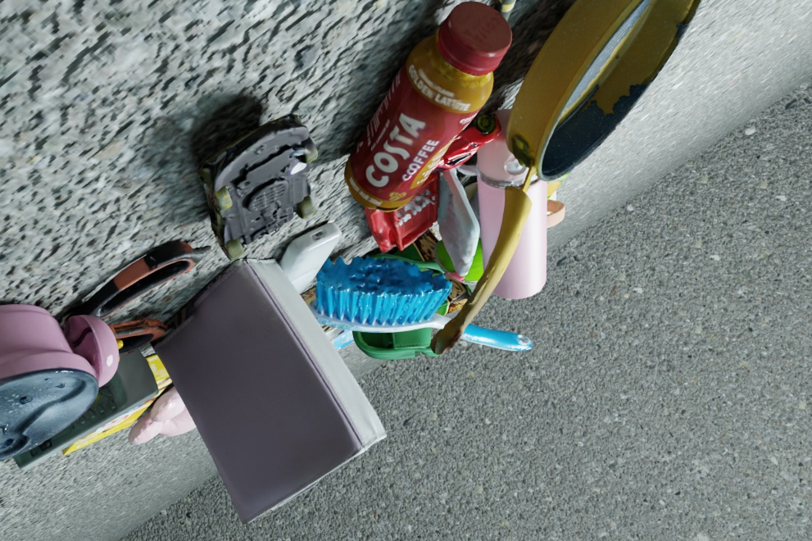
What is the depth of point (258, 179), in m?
0.448
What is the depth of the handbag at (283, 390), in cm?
68.8
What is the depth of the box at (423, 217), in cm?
75.9
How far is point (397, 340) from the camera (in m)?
0.914
